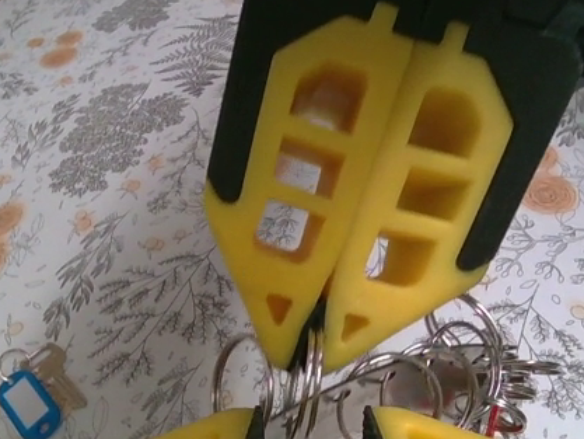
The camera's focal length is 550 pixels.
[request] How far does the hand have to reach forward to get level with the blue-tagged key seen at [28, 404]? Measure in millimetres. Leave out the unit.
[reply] 157
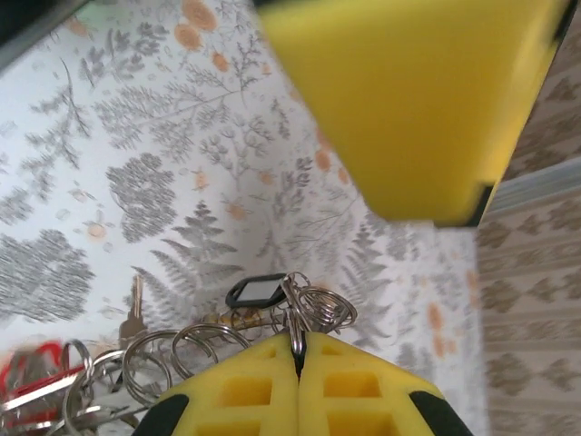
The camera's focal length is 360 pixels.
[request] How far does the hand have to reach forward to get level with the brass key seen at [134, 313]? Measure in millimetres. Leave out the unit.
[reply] 124
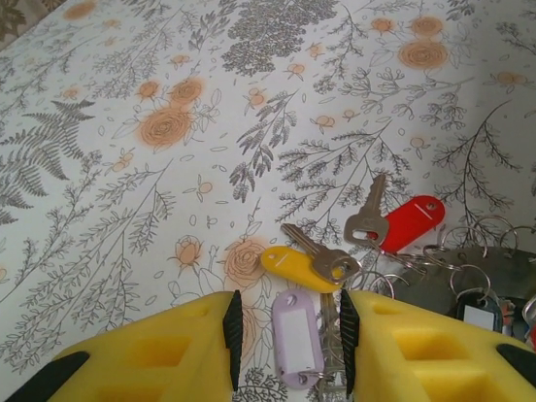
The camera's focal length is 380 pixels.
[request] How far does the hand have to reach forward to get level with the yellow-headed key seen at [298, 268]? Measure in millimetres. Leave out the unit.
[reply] 93
